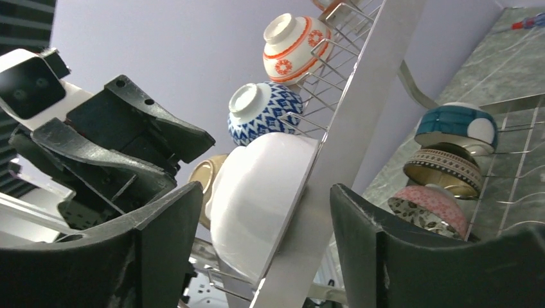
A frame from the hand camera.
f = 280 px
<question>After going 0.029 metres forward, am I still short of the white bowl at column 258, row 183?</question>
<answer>no</answer>
